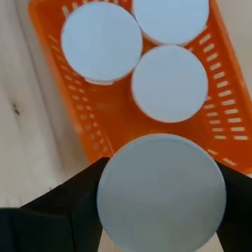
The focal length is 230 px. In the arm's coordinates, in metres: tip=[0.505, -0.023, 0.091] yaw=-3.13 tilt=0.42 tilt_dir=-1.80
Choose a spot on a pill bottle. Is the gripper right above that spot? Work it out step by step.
Pill bottle: pixel (161, 192)
Where the gripper would land: (157, 168)
Offset right in the image: about -0.005 m
Offset up in the image: about -0.005 m
Image right, in the arm's axes = (cos(yaw), sin(yaw)) = (cos(-3.13), sin(-3.13)) = (-1.000, -0.012)
Image up, in the arm's axes = (-sin(yaw), cos(yaw)) = (0.012, -1.000)
Move = offset right * image right + offset up * image up = -0.005 * (-1.000, -0.012) + (-0.005) * (0.012, -1.000) = (0.005, 0.005) m
New position = tip + move = (0.505, -0.023) + (0.005, 0.005) = (0.510, -0.018) m
Distance to move = sqrt(0.005^2 + 0.005^2) = 0.007 m
Lined up (within 0.02 m)? 0.007 < 0.02, so yes
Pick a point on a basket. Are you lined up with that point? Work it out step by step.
Basket: pixel (240, 120)
Where the gripper would land: (157, 168)
Offset right in the image: about 0.069 m
Offset up in the image: about 0.027 m
Image right, in the arm's axes = (cos(yaw), sin(yaw)) = (cos(-3.13), sin(-3.13)) = (-1.000, -0.012)
Image up, in the arm's axes = (-sin(yaw), cos(yaw)) = (0.012, -1.000)
Move = offset right * image right + offset up * image up = 0.069 * (-1.000, -0.012) + 0.027 * (0.012, -1.000) = (-0.069, -0.028) m
New position = tip + move = (0.505, -0.023) + (-0.069, -0.028) = (0.436, -0.051) m
Distance to move = sqrt((-0.069)^2 + (-0.028)^2) = 0.074 m
Lined up (within 0.02 m)? 0.074 >= 0.02, so no
